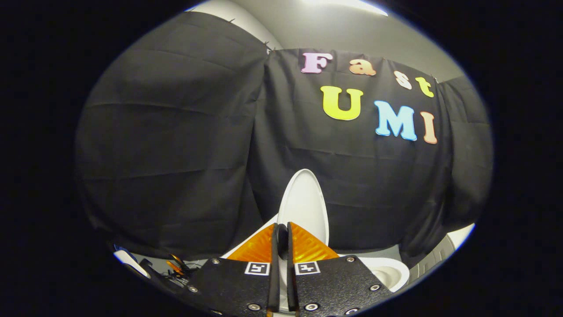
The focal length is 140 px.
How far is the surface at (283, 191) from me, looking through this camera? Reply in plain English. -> Its depth is about 100.4 cm.
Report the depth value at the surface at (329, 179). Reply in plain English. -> Its depth is about 95.0 cm.
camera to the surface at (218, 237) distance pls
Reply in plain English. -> 77.7 cm or so.
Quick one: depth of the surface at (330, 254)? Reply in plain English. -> About 8.2 cm from the camera.
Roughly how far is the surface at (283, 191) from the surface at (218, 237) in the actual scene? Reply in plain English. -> It comes to 60.4 cm.
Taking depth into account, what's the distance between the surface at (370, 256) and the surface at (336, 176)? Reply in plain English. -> Best guess: 92.1 cm.
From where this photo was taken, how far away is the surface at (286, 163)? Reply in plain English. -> Depth: 101.6 cm.
